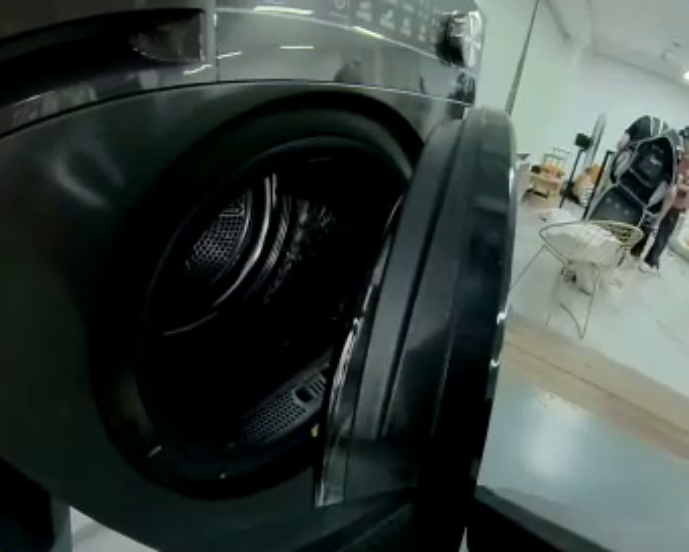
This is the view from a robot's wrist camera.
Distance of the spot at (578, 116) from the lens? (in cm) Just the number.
367.8

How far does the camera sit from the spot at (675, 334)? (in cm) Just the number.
137.0

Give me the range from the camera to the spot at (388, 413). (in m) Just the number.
0.086

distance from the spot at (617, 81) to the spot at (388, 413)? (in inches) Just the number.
230.0

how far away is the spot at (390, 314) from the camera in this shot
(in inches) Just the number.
3.7

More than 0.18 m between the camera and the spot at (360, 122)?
Yes.

